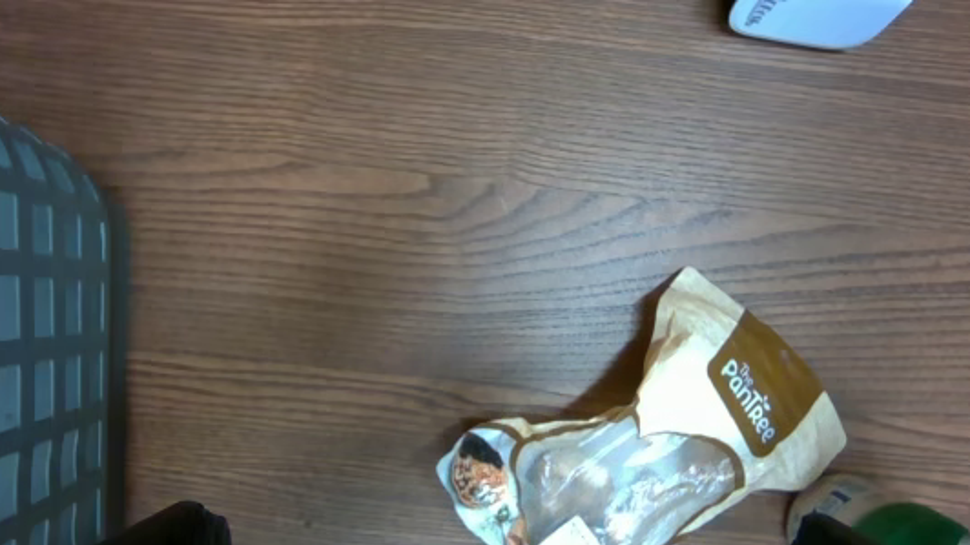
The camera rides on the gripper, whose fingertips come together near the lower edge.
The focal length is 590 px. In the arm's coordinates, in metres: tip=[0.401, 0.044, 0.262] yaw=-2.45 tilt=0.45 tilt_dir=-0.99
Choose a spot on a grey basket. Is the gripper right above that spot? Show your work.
Grey basket: at (17, 358)
Going straight down, the gripper lands at: (477, 380)
Gap right in the picture ≈ -0.188 m
Gap up in the picture ≈ 0.019 m
Picture right, in the arm's axes = (cos(yaw), sin(yaw)) = (cos(-2.45), sin(-2.45)) = (-0.770, -0.638)
Picture up, in the arm's axes = (-sin(yaw), cos(yaw)) = (0.638, -0.770)
Move = gap right × picture right + gap up × picture up = -0.188 × (-0.770, -0.638) + 0.019 × (0.638, -0.770) = (0.157, 0.105) m
Target = tip + move = (0.401, 0.044) + (0.157, 0.105) = (0.558, 0.149) m
Distance to move = √(0.157² + 0.105²) = 0.189 m
Lined up (within 0.02 m)? 0.189 ≥ 0.02, so no
